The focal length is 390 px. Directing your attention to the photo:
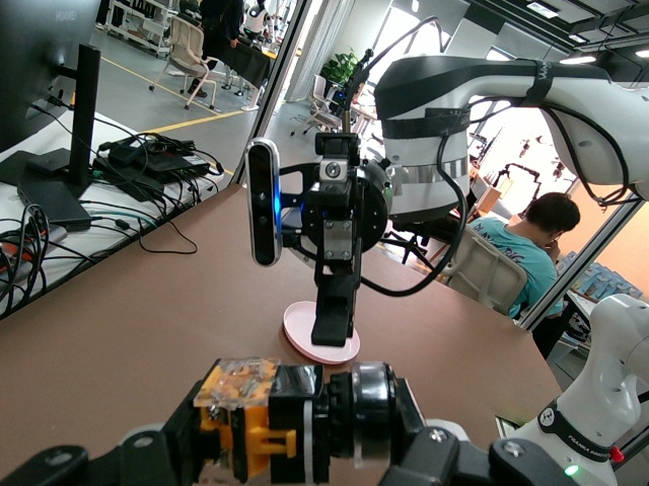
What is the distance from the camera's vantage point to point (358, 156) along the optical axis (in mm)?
345

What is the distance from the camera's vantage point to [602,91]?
393 mm

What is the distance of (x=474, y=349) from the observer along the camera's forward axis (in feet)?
3.855

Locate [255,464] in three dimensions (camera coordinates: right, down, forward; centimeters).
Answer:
(-2.2, 6.7, 12.0)

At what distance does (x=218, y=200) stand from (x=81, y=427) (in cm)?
86.7

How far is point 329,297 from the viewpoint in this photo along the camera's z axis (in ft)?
1.082

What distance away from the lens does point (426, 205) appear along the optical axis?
0.420m

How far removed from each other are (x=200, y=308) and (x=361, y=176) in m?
0.594

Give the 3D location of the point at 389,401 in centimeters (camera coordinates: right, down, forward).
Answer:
(2.0, 5.0, 12.8)

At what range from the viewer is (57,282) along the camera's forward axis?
71.9 cm

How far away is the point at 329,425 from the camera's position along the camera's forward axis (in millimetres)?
123

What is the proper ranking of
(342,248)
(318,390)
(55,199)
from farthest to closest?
(55,199)
(342,248)
(318,390)

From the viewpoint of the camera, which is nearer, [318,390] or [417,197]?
[318,390]

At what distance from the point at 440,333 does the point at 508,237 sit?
38.78 inches

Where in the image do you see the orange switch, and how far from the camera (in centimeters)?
[254, 415], 12.0 centimeters

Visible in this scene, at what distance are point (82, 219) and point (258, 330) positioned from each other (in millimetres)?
466

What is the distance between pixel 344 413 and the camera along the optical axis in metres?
0.126

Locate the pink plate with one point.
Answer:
(304, 342)

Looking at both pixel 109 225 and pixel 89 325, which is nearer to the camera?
pixel 89 325
